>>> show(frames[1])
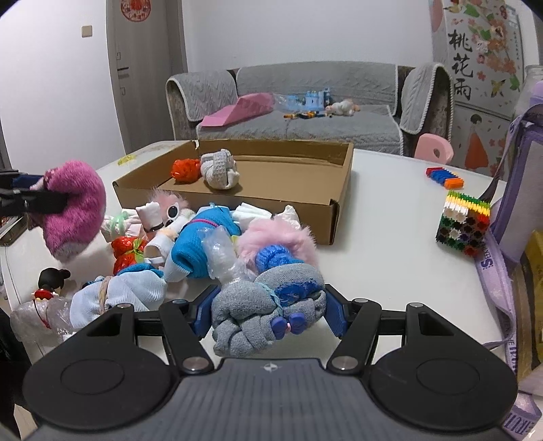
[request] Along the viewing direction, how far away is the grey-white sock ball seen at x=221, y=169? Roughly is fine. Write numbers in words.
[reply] Thirty-three centimetres
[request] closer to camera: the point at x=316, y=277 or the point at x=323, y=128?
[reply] The point at x=316, y=277
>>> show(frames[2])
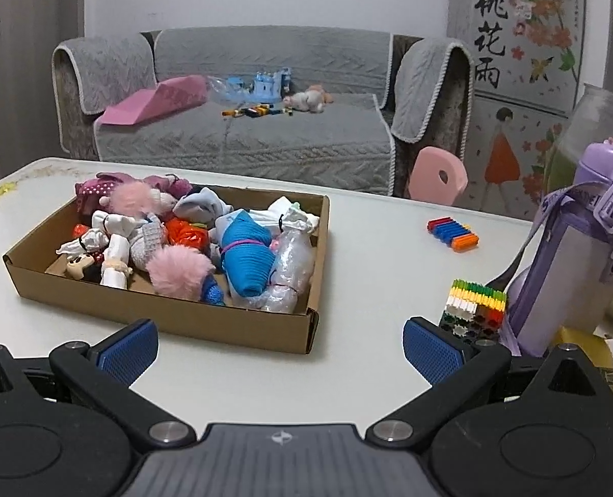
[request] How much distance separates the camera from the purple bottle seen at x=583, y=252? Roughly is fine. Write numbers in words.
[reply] Twenty-three centimetres
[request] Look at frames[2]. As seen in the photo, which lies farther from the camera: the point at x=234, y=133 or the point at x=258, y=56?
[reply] The point at x=258, y=56
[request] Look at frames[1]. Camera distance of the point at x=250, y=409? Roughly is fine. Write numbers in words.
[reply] Four centimetres
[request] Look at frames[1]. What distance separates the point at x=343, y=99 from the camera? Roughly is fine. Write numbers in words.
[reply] One hundred forty-four centimetres
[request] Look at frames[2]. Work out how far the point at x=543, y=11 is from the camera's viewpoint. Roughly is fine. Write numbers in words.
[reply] Ninety-nine centimetres
